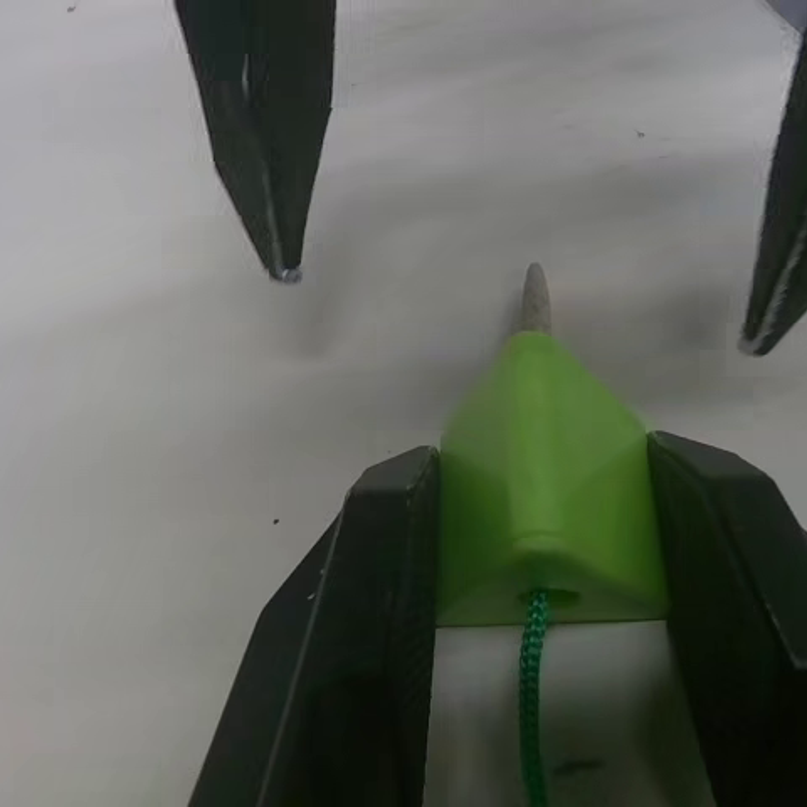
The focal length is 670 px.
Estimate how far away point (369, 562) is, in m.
0.067
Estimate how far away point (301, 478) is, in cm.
10.7
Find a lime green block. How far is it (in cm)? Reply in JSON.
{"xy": [543, 506], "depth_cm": 7.4}
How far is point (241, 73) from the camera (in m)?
0.085
